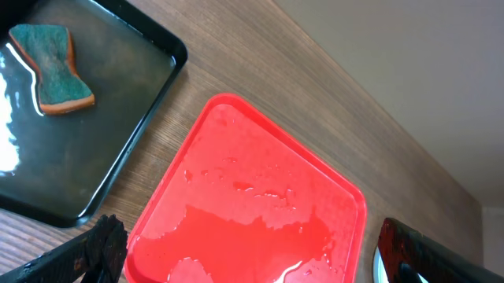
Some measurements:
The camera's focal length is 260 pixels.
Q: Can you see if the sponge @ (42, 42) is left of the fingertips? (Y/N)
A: Y.
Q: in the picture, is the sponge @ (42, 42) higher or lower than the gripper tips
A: Higher.
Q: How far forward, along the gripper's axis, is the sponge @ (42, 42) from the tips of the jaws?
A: 8.6 in.
